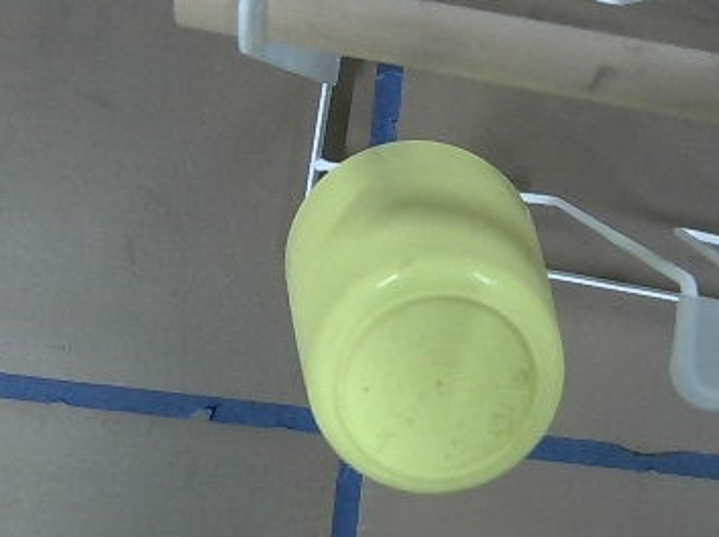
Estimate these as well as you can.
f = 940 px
Q: If you stretched a string from the cup at (428, 342) straight to the wooden dowel at (565, 62), how long would it be? A rough figure will do. Answer in a sentence.
A: The distance is about 66 millimetres.
Q: More than 40 millimetres wide: is that true of the cup?
A: yes
Q: Find the depth of the cup. A rough figure will do. Answer in a sentence.
A: The depth is 201 millimetres.
